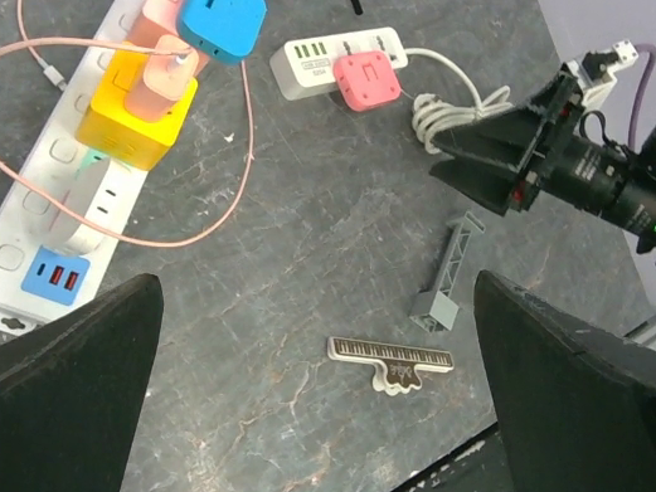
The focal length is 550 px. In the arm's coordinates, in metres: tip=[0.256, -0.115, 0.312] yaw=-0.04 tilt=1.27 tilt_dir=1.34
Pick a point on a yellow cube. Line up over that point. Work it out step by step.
Yellow cube: at (137, 141)
Going straight down, the gripper lands at: (106, 356)
Offset right in the image ≈ -0.009 m (as if seen from straight overhead; perspective puts the point's pixel right of the landing spot)
Offset up in the image ≈ 0.137 m
Image right, in the arm's axes = (cos(yaw), sin(yaw)) = (cos(-0.04), sin(-0.04)) = (0.999, -0.040)
Image up, in the arm's axes = (-sin(yaw), cos(yaw)) = (0.040, 0.999)
Move = offset right × image right + offset up × image up = -0.009 × (0.999, -0.040) + 0.137 × (0.040, 0.999) = (-0.004, 0.137) m
New position = tip + move = (0.256, -0.115) + (-0.004, 0.137) = (0.252, 0.022) m
Length of the move = √((-0.004)² + 0.137²) = 0.137 m
Lined up to begin with (within 0.02 m)? 0.137 ≥ 0.02, so no
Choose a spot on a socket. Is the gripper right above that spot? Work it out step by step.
Socket: at (0, 264)
Going straight down, the gripper lands at: (106, 356)
Offset right in the image ≈ -0.077 m
Offset up in the image ≈ 0.052 m
Image right, in the arm's axes = (cos(yaw), sin(yaw)) = (cos(-0.04), sin(-0.04)) = (0.999, -0.040)
Image up, in the arm's axes = (-sin(yaw), cos(yaw)) = (0.040, 0.999)
Move = offset right × image right + offset up × image up = -0.077 × (0.999, -0.040) + 0.052 × (0.040, 0.999) = (-0.075, 0.055) m
New position = tip + move = (0.256, -0.115) + (-0.075, 0.055) = (0.181, -0.060) m
Length of the move = √((-0.075)² + 0.055²) = 0.093 m
Lined up (within 0.02 m)? 0.093 ≥ 0.02, so no
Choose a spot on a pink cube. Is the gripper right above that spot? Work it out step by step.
Pink cube: at (363, 72)
Going straight down, the gripper lands at: (106, 356)
Offset right in the image ≈ 0.203 m
Offset up in the image ≈ 0.278 m
Image right, in the arm's axes = (cos(yaw), sin(yaw)) = (cos(-0.04), sin(-0.04)) = (0.999, -0.040)
Image up, in the arm's axes = (-sin(yaw), cos(yaw)) = (0.040, 0.999)
Move = offset right × image right + offset up × image up = 0.203 × (0.999, -0.040) + 0.278 × (0.040, 0.999) = (0.214, 0.270) m
New position = tip + move = (0.256, -0.115) + (0.214, 0.270) = (0.470, 0.155) m
Length of the move = √(0.214² + 0.270²) = 0.345 m
Lined up (within 0.02 m)? 0.345 ≥ 0.02, so no
